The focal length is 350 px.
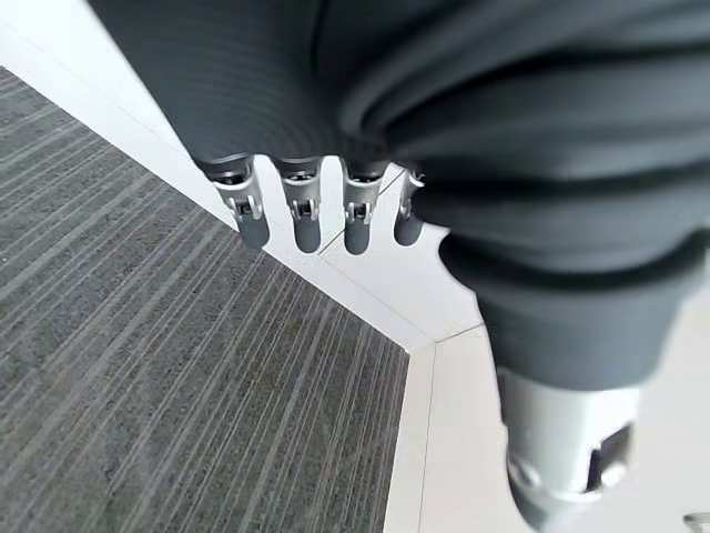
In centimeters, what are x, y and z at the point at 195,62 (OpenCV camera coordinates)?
(-2.8, -3.9, 6.0)

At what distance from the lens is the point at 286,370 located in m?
0.669

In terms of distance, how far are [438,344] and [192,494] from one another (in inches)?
22.52

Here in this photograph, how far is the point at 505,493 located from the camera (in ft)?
1.680

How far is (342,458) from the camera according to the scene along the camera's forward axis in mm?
665

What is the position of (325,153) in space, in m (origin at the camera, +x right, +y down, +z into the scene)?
(-0.008, -0.030, 0.078)

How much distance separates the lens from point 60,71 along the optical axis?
0.591m

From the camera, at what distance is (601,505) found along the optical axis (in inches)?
16.16

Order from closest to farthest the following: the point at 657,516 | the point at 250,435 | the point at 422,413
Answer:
the point at 657,516 < the point at 250,435 < the point at 422,413

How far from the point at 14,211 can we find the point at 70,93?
0.845 ft

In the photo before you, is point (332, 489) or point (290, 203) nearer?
point (290, 203)

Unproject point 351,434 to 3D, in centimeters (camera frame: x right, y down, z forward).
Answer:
(-1.7, 29.9, 69.8)

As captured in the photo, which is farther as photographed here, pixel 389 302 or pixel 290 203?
pixel 389 302

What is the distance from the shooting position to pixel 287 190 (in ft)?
0.542

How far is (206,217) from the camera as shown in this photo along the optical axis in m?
0.698

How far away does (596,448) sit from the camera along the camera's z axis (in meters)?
0.064

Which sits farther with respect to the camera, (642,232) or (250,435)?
(250,435)

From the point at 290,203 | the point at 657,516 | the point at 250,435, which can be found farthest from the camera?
the point at 250,435

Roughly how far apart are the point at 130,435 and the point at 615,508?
0.624 meters

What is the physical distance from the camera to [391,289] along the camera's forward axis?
761mm

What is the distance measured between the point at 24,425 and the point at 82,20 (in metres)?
0.584

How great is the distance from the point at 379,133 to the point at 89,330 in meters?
0.598

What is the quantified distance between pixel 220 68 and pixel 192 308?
2.015 feet
